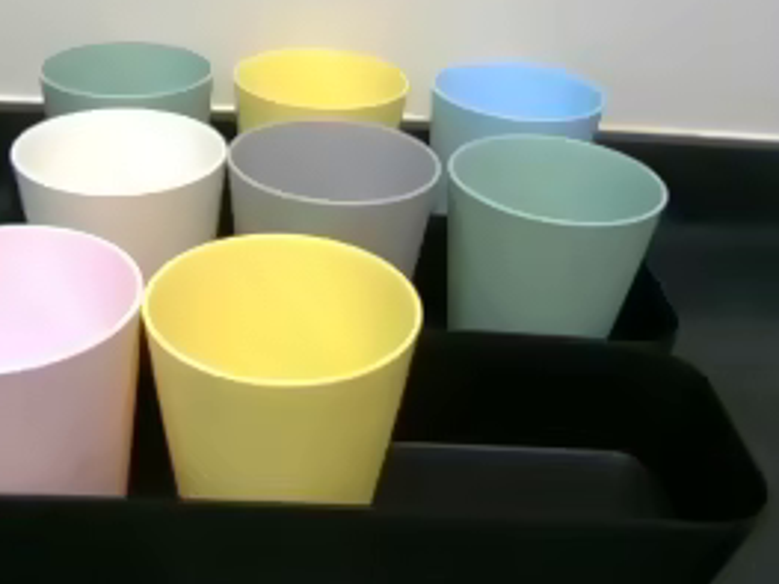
Looking from the camera, where would a wedge on the mint cup at (582, 232) stop it from drifting sideways into the yellow cup at (279, 309), left or right? Left
Which of the yellow cup at (279, 309) or the mint cup at (582, 232) could be slid right, as the camera sees it, without getting any closer to the other? The mint cup
